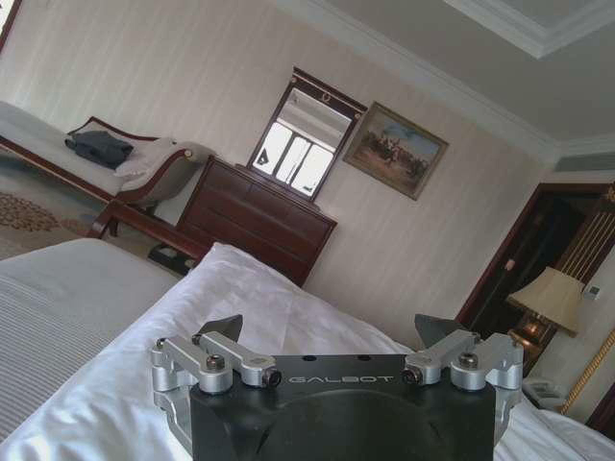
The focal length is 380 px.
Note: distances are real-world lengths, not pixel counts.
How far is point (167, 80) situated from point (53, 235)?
1775 millimetres

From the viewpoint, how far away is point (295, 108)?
11.085 ft

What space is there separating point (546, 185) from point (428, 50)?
5.314 feet

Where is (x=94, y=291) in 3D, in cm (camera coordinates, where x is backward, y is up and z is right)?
(-112.9, -16.8, -64.5)

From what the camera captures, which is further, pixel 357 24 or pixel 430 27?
pixel 357 24

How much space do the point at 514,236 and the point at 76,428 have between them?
12.369 ft

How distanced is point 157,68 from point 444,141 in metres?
2.680

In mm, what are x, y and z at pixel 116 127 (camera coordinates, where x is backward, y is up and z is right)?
(-3397, 980, -1740)

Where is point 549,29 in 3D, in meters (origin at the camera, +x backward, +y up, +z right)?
(-2.367, 1.302, 1.509)

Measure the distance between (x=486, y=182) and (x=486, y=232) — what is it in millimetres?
480

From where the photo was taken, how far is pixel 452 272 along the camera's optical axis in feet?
12.120

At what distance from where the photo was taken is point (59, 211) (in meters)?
2.671

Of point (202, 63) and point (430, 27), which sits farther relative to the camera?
point (202, 63)

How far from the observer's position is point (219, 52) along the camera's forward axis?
333.8 centimetres

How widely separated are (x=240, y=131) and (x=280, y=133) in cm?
36.5

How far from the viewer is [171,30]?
329.6 centimetres

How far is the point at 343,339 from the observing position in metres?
1.316

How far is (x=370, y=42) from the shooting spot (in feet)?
11.022

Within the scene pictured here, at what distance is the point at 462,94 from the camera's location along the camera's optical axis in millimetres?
3451

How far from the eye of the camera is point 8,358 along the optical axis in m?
0.749
